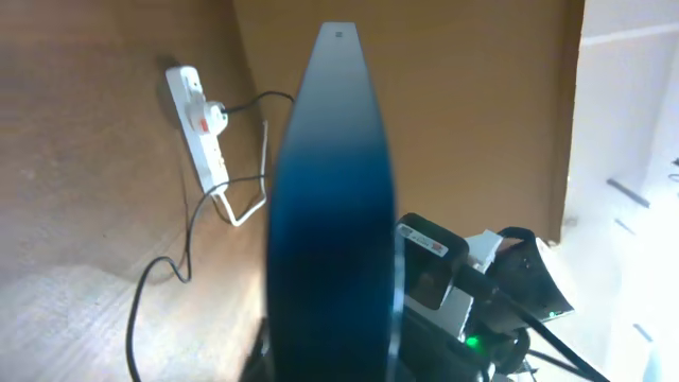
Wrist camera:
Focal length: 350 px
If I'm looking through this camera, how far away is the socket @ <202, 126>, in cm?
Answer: approximately 51.7 centimetres
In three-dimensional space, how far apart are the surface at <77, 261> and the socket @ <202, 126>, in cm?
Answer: approximately 25.6 centimetres
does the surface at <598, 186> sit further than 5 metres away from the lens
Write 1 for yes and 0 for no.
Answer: 0
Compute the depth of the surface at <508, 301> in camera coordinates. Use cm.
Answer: approximately 23.8 centimetres
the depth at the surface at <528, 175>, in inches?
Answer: approximately 35.6 inches
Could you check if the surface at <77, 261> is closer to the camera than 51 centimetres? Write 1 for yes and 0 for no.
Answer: 1
